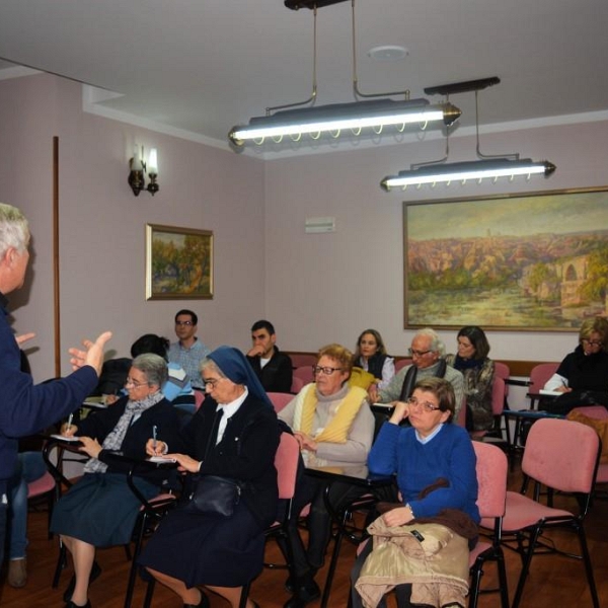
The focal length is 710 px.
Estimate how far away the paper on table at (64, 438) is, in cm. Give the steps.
Edge pixels: (50, 437), (79, 440)
Actual size ~ 15.4 cm
Apparent size = sqrt((79 - 50)**2 + (440 - 437)**2) = 29 px
Distance = focal length * actual size / apparent size = 710 * 15.4 / 29 = 377.0 cm
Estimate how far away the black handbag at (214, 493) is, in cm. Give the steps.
Edge pixels: (192, 491), (239, 502)
Actual size ~ 22.0 cm
Apparent size = sqrt((239 - 192)**2 + (502 - 491)**2) = 48 px
Distance = focal length * actual size / apparent size = 710 * 22.0 / 48 = 325.4 cm
